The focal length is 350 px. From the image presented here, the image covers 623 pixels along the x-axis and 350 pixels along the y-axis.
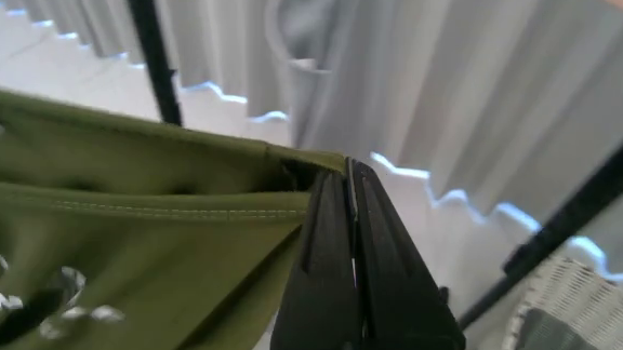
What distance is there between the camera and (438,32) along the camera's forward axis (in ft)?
3.207

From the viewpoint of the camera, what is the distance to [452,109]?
3.608ft

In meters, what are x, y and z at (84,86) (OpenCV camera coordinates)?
(-1.021, -0.398, 1.571)

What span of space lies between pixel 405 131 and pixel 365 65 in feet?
0.885

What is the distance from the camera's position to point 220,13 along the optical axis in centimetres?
132.3

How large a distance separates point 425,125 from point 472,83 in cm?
21.5

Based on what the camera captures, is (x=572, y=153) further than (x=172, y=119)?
Yes

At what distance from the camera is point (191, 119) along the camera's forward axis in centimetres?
147.7

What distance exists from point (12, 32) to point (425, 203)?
224.2 cm

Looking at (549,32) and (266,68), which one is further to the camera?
(266,68)

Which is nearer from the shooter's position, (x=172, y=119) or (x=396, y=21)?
(x=172, y=119)

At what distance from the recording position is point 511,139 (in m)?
1.047

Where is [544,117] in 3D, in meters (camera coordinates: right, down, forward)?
(0.641, -0.160, 0.950)

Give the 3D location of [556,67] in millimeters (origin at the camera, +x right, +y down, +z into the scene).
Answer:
(622, -274, 876)

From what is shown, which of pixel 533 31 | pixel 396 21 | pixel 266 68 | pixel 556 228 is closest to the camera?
pixel 556 228

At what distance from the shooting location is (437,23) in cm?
96.4

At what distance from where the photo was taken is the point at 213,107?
5.095 feet

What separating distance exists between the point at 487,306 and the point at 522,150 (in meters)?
0.588

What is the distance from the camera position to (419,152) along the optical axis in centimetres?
127.3

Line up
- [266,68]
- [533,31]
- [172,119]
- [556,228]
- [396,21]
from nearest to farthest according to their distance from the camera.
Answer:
[556,228], [172,119], [533,31], [396,21], [266,68]

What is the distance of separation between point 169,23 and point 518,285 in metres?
1.468

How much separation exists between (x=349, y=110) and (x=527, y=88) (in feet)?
1.875

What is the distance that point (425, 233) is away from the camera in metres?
1.175
